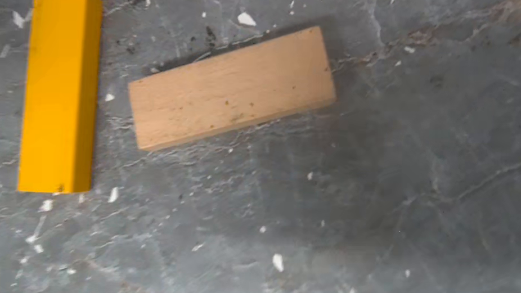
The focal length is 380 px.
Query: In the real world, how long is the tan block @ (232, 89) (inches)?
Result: I'd put the tan block @ (232, 89) at 3.6 inches.
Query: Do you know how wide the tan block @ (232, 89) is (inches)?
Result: The tan block @ (232, 89): about 1.2 inches.
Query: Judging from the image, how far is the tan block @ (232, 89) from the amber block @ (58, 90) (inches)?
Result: About 3.3 inches apart.
